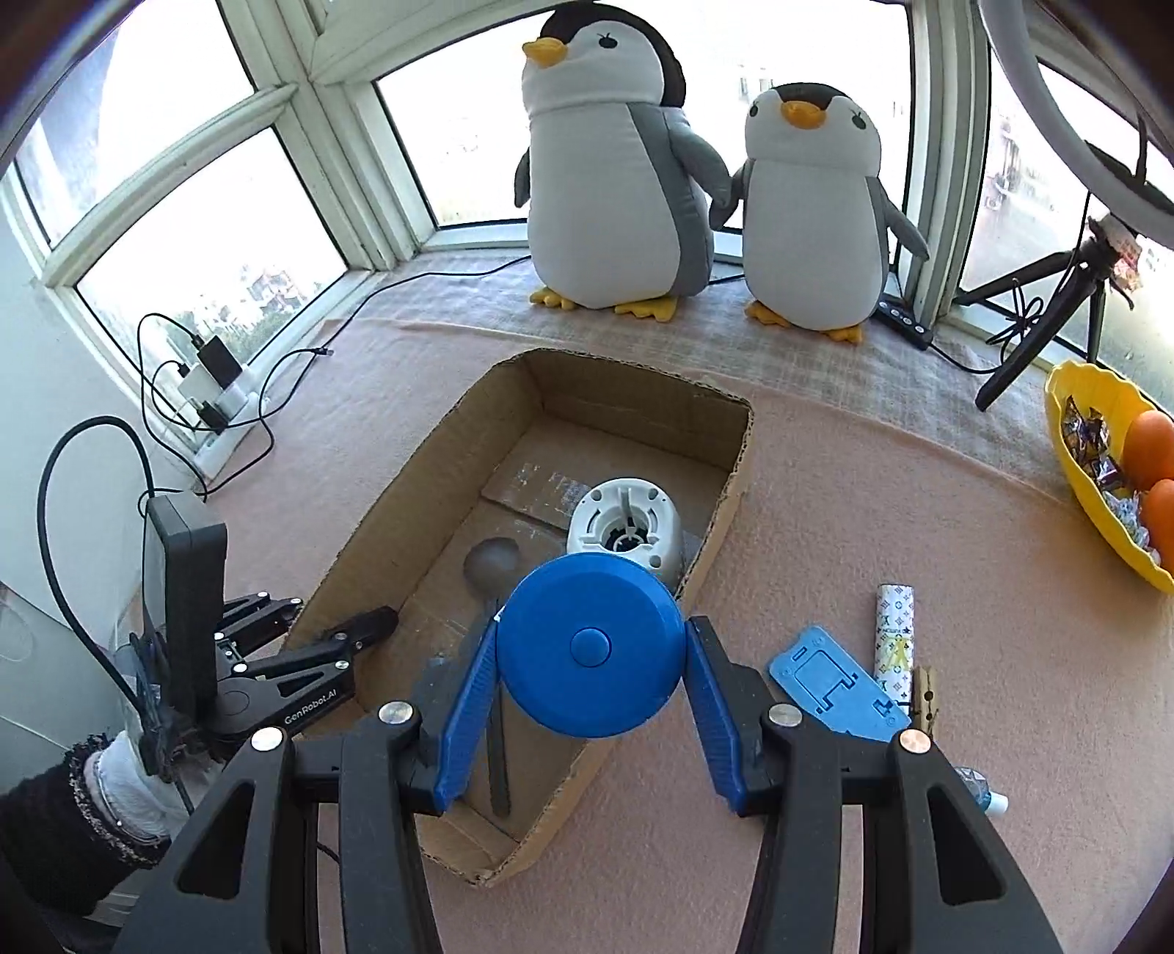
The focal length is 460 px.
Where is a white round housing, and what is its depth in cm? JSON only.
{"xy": [624, 525], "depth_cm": 22.2}
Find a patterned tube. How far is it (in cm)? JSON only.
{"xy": [896, 632], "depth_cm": 19.2}
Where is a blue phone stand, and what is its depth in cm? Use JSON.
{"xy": [833, 683], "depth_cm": 18.8}
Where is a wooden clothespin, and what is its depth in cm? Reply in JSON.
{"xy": [927, 698], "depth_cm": 17.3}
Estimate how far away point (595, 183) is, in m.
0.295
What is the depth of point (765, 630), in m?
0.221
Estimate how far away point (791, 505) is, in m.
0.255
